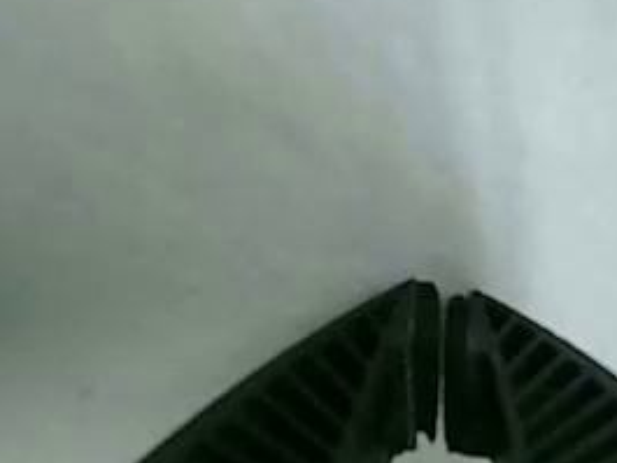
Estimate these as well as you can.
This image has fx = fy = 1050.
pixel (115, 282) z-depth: 136 mm.
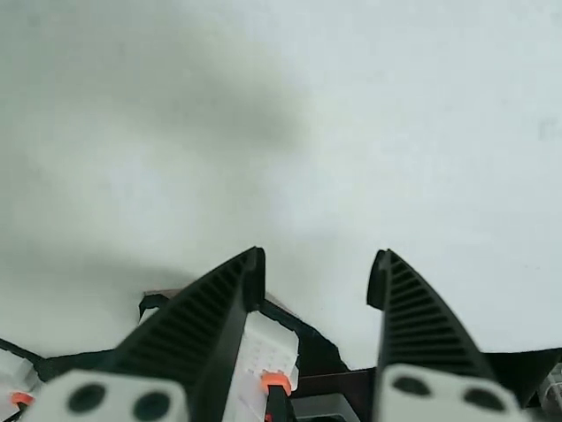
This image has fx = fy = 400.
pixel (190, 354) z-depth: 88 mm.
